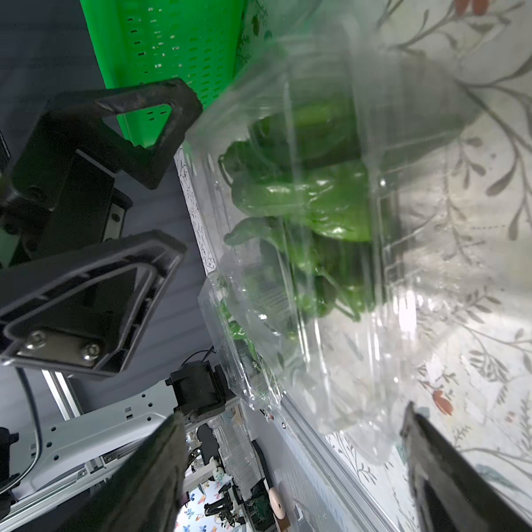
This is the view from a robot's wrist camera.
In the wrist camera image, what side-to-side and up-down translation aligns the tool tip with the green basket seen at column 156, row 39, in m? -> Correction is 0.096 m to the left and 0.122 m up.
How much farther forward along the tool axis is the green basket than the fingertips, in m? -> 0.175 m forward.
